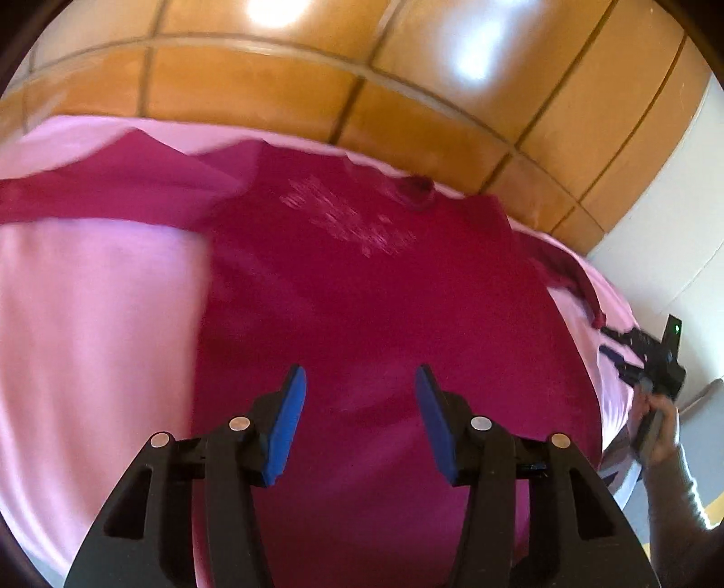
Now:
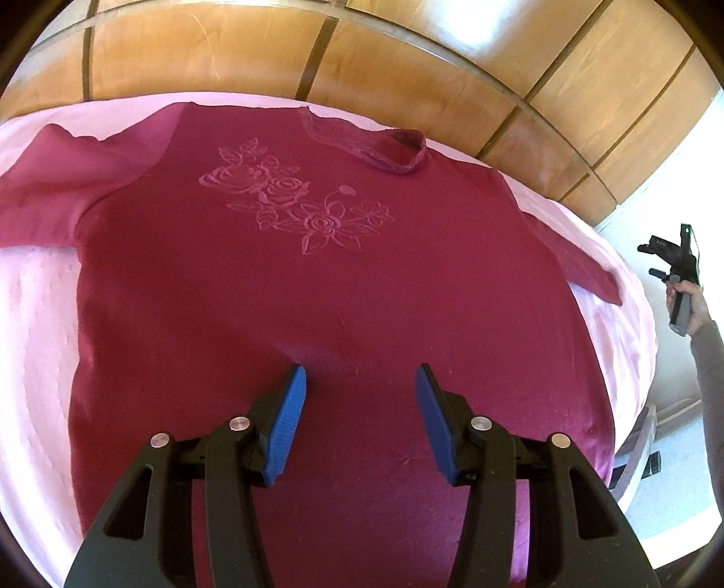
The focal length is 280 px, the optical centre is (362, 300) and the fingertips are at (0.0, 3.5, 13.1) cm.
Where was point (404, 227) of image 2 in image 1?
[420, 252]
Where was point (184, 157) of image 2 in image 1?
[266, 183]
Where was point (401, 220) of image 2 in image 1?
[418, 246]
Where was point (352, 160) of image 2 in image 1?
[382, 198]
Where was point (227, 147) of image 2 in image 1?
[295, 180]
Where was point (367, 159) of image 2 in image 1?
[393, 198]
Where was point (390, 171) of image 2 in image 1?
[410, 207]
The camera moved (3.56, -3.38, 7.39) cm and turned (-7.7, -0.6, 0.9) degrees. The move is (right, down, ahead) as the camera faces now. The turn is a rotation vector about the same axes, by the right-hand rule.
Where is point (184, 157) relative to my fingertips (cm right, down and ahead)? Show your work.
Match in image 1: (266, 183)
Lens distortion: too large to triangulate
Depth by eye ≈ 14.6 cm
Right of the camera ≈ -12.3 cm
Down from the camera ≈ -9.9 cm
From the fingertips = (right, down, depth) − fingertips = (-12.3, -9.9, 14.6) − (0.0, 3.5, 13.1) = (-12.3, -13.4, 1.5) cm
Between the fingers? no
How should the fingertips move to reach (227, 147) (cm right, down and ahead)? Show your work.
Match in image 1: (295, 180)
Lens distortion: too large to triangulate
Depth by eye ≈ 16.4 cm
Right of the camera ≈ -9.8 cm
Down from the camera ≈ -11.1 cm
From the fingertips = (right, down, depth) − fingertips = (-9.8, -11.1, 16.4) − (0.0, 3.5, 13.1) = (-9.8, -14.6, 3.3) cm
Between the fingers? no
